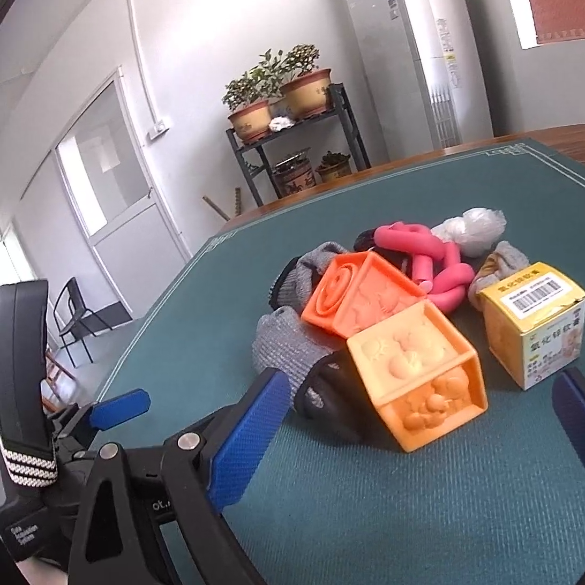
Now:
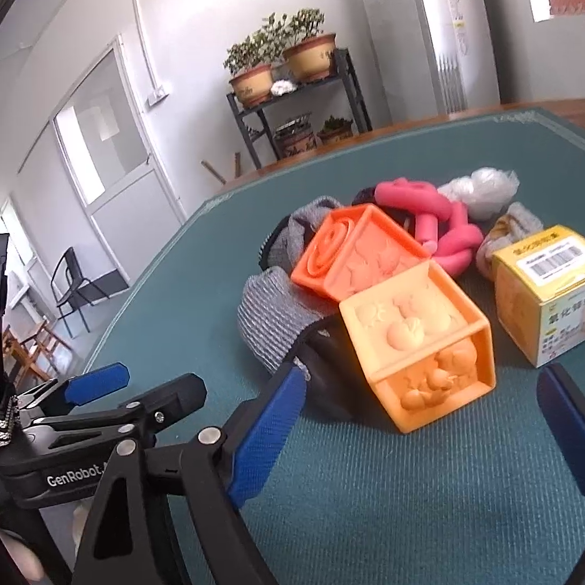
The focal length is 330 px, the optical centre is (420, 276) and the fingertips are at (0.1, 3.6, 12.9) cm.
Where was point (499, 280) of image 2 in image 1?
[487, 314]
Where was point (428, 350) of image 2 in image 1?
[425, 378]
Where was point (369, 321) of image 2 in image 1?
[373, 355]
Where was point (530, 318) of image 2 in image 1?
[514, 347]
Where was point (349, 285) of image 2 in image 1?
[355, 323]
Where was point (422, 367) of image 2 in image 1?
[421, 393]
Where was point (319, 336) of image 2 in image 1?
[329, 369]
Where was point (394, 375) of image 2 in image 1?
[397, 400]
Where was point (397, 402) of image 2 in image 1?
[400, 424]
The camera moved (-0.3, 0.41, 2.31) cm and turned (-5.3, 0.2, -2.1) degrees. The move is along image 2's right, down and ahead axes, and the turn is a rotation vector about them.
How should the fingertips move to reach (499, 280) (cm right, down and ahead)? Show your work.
In image 1: (487, 314)
Lens distortion: small
With the camera's turn undone = (487, 314) rotated by (5.3, -0.2, 2.1) degrees = (484, 286)
Shift in x = 484 − 499 = -15 px
Pixels from centre = 484 − 420 = 64 px
Depth = (focal length × move right − pixels from centre × move ahead) ÷ shift = (330 × (-0.3) − 64 × 2.31) ÷ (-15) = (-99 − 147.84) ÷ (-15) = -246.84 ÷ (-15) = 16.5 cm
Right of the camera = (x − centre x) × depth ÷ focal length = (499 − 420) × 16.5 ÷ 330 = 4.0 cm
Down from the camera = (y − centre y) × depth ÷ focal length = (280 − 276) × 16.5 ÷ 330 = 0.2 cm
From the fingertips = (right, down, depth) − fingertips = (4.0, 0.2, 16.5) − (0.1, 3.6, 12.9) = (3.9, -3.4, 3.6) cm
Between the fingers? no
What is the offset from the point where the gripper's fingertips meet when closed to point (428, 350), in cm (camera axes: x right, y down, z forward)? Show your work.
In image 1: (425, 378)
Lens distortion: small
With the camera's turn undone = (425, 378) rotated by (5.3, -0.2, 2.1) degrees = (421, 345)
Shift in x = 421 − 428 = -7 px, too small to triangulate
Depth ≈ 12.8 cm
Right of the camera = (x − centre x) × depth ÷ focal length = (428 − 420) × 12.8 ÷ 330 = 0.3 cm
Down from the camera = (y − centre y) × depth ÷ focal length = (350 − 276) × 12.8 ÷ 330 = 2.9 cm
From the fingertips = (right, down, depth) − fingertips = (0.3, 2.9, 12.8) − (0.1, 3.6, 12.9) = (0.2, -0.7, -0.1) cm
Between the fingers? yes
